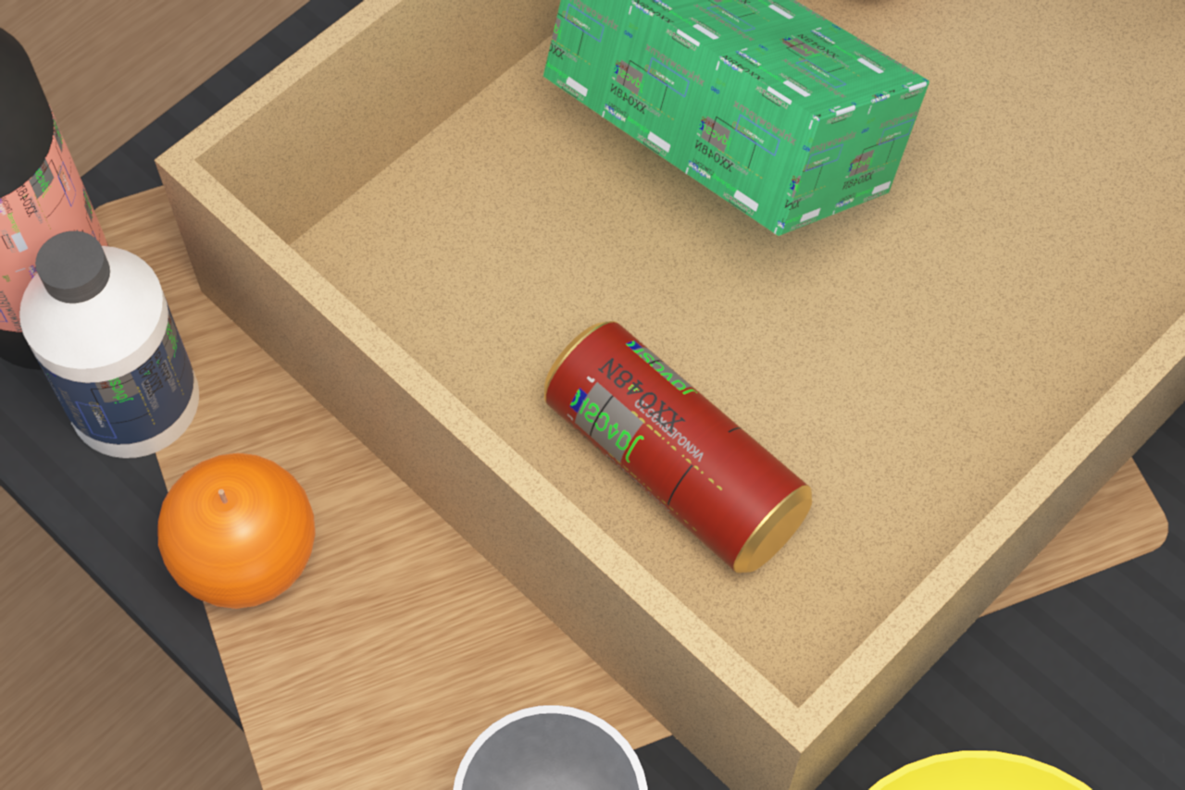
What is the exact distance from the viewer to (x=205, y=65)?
6.285 ft

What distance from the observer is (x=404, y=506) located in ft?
3.075

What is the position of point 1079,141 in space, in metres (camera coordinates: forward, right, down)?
(1.033, 0.262, -0.136)

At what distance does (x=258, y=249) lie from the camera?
2.835 ft

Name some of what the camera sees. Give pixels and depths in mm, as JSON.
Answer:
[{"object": "can", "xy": [677, 446], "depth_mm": 892}, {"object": "box", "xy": [744, 98], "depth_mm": 883}]

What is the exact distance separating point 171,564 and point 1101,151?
1.747 ft

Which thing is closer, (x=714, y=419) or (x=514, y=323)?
(x=714, y=419)

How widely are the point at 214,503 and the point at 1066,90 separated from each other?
515 millimetres

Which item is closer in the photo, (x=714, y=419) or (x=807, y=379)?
(x=714, y=419)

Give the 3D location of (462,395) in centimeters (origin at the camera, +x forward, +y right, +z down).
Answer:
(96.2, -6.5, 0.0)

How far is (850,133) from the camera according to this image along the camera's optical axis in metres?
0.887

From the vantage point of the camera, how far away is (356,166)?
100.1 centimetres

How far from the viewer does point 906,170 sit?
1.024m

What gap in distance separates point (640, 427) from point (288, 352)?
0.181 m

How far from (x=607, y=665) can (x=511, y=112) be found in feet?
1.057

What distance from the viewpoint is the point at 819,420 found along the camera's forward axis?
3.135ft

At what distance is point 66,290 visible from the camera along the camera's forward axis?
838 millimetres

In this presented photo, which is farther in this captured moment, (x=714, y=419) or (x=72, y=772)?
(x=72, y=772)
